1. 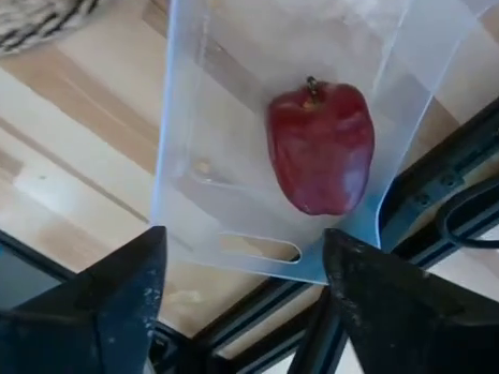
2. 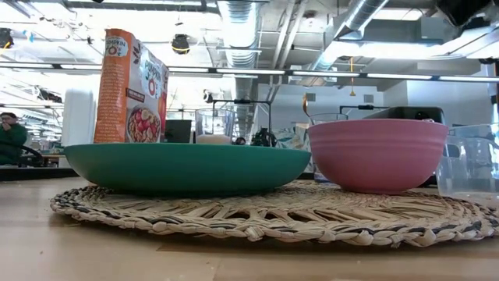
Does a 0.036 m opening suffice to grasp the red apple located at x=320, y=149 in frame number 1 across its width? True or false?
false
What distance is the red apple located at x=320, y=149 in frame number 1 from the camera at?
0.204 m
